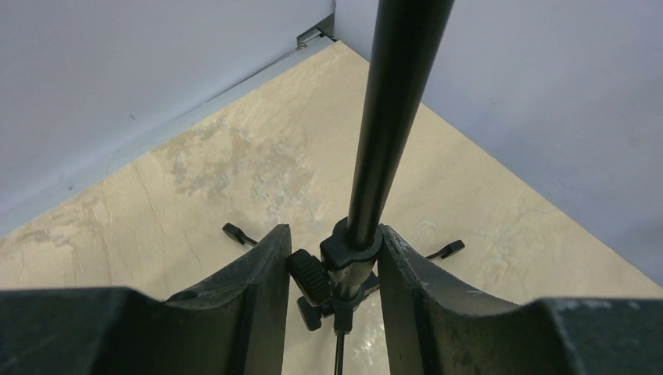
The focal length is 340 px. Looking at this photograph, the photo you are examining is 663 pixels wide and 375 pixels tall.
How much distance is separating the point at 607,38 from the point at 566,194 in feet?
0.479

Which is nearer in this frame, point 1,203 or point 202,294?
point 202,294

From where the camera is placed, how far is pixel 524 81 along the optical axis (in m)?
0.298

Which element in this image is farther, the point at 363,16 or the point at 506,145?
the point at 363,16

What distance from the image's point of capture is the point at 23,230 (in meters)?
0.281

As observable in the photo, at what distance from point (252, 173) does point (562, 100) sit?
27.8 centimetres

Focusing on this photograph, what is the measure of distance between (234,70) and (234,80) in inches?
0.48

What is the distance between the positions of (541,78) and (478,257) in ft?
0.530

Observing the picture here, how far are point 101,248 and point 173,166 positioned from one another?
9.1 centimetres

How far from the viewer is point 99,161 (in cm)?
32.0

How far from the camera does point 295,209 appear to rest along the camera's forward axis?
302mm

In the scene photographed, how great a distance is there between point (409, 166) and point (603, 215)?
0.182 meters

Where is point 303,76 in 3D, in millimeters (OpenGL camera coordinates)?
(-38, 129, -379)

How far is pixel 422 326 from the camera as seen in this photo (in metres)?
0.075

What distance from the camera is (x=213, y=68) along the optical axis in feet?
1.176

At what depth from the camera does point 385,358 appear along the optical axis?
249 mm

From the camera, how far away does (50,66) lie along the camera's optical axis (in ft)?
0.828

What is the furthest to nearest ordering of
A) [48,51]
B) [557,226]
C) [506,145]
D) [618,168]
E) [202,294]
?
[506,145], [557,226], [618,168], [48,51], [202,294]

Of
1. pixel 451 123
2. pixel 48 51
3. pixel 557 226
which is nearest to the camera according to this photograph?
pixel 48 51

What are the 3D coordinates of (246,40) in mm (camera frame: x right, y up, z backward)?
(-99, 164, -365)

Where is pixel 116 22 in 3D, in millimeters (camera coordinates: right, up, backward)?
(-173, 133, -263)

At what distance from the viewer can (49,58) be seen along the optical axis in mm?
249

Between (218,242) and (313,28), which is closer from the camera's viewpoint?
(218,242)
